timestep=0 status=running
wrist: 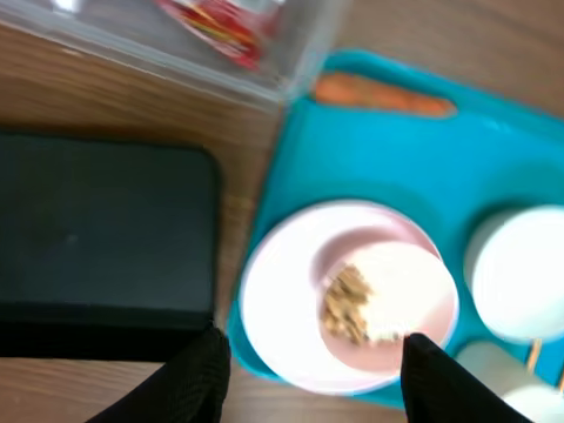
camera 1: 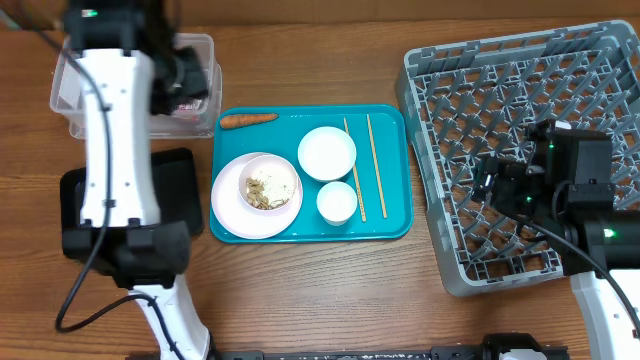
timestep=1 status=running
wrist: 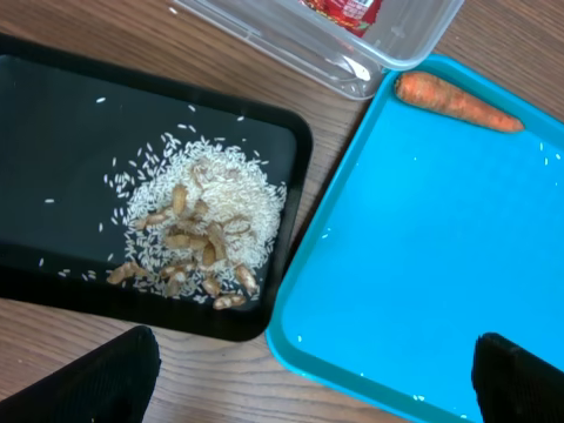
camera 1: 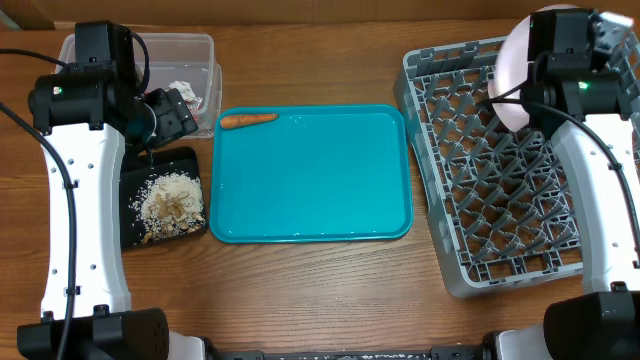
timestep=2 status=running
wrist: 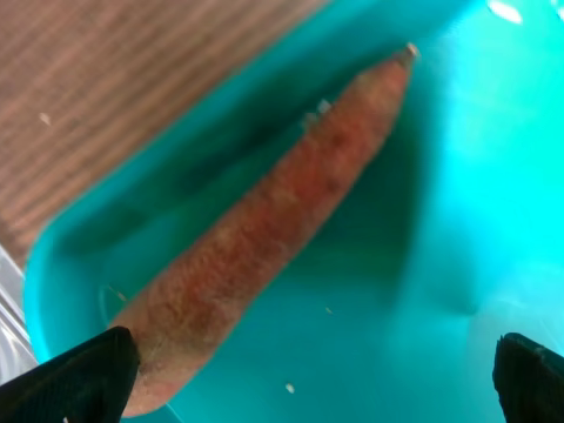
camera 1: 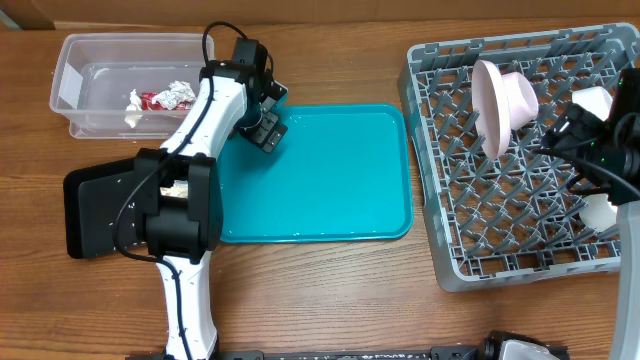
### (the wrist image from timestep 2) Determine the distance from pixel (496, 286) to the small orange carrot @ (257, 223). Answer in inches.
3 in.

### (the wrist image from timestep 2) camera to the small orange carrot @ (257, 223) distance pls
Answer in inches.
4 in.

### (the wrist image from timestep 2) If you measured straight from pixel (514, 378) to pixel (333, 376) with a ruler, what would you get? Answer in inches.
2 in.

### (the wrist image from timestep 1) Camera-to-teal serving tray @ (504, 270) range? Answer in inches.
14 in.

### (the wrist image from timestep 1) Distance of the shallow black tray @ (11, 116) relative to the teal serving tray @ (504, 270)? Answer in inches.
18 in.

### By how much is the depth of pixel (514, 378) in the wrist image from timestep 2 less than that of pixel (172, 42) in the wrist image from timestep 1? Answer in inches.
9 in.

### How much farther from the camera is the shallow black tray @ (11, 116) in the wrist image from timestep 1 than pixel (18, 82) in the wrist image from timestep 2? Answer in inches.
8 in.

